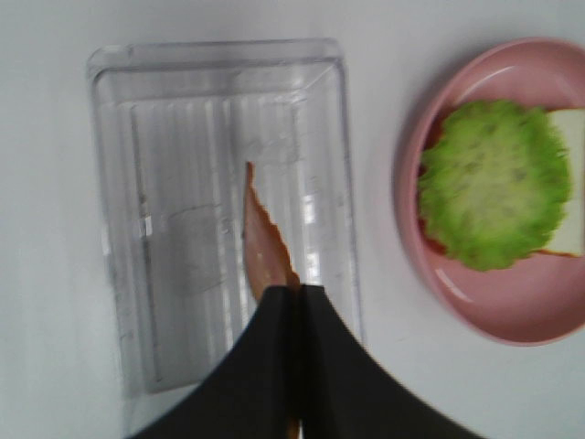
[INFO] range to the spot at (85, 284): 0.263 metres.
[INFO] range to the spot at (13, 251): 0.252 metres.
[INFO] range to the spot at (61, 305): 0.260 metres.
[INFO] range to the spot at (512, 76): 0.329 metres.
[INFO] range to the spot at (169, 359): 0.277 metres.
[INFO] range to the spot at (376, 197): 0.315 metres.
